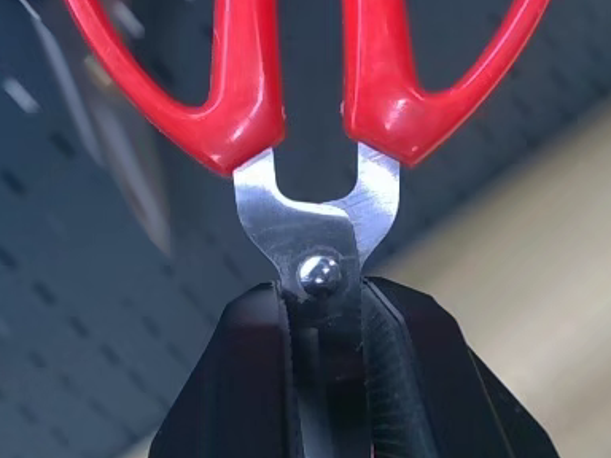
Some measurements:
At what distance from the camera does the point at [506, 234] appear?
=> About 31.9cm from the camera.
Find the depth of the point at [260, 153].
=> 9.6cm.
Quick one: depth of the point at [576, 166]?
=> Maybe 32.9cm.
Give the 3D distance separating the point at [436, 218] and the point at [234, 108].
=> Best guess: 25.0cm.
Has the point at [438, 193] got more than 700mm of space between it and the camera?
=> Nope
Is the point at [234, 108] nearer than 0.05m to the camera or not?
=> Nope
